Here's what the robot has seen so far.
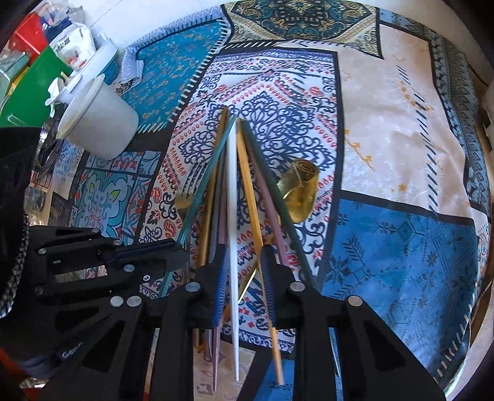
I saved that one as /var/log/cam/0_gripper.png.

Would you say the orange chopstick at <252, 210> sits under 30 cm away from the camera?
yep

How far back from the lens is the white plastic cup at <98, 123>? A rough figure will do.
16 cm

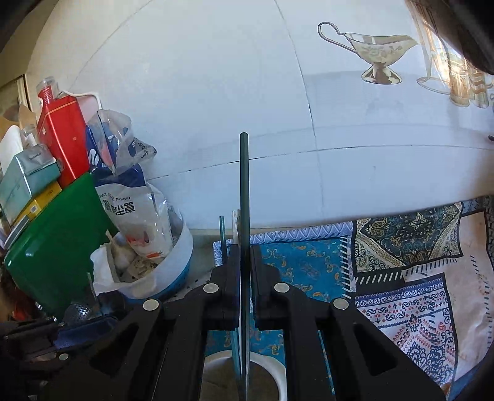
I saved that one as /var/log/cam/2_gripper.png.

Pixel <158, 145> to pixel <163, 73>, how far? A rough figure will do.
12 cm

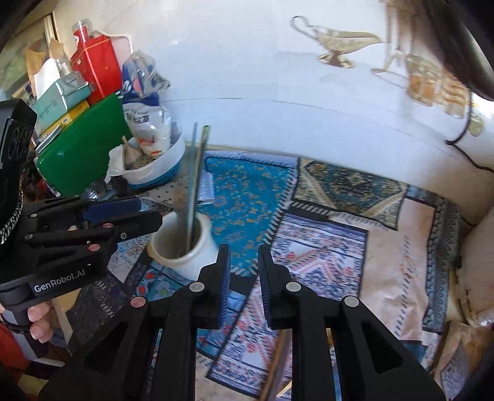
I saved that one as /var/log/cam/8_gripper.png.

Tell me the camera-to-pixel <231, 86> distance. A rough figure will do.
31 cm

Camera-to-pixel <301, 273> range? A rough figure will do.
28 cm

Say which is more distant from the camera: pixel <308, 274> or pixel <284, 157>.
pixel <284, 157>

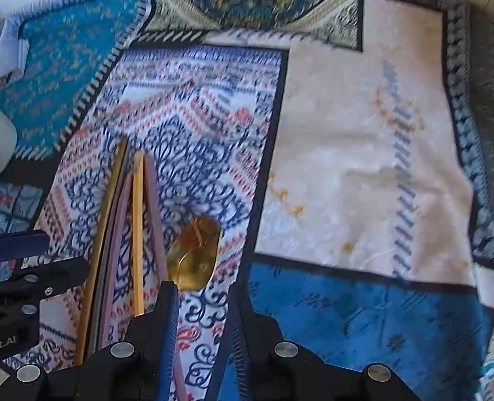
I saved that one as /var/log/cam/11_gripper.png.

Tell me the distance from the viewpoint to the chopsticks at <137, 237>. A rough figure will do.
19 cm

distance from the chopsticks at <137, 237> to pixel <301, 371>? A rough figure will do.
15 cm

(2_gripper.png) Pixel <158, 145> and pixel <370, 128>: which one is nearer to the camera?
pixel <370, 128>

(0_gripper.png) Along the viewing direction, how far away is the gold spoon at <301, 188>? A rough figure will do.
13 cm

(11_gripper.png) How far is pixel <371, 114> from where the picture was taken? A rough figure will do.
23 cm

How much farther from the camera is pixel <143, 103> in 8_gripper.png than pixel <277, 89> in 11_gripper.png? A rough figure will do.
5 cm

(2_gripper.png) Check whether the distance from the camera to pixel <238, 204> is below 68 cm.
yep

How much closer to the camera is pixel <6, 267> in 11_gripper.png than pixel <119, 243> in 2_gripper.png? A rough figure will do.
13 cm

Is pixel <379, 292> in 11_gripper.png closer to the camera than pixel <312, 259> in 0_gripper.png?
nope

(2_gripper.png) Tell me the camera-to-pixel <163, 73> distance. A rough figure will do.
20 cm

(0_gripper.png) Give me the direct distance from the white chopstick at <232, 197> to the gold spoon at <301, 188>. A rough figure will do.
5 cm

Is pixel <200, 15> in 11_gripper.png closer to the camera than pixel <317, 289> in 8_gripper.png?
nope

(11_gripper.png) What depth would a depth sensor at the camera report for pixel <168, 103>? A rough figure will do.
24 cm

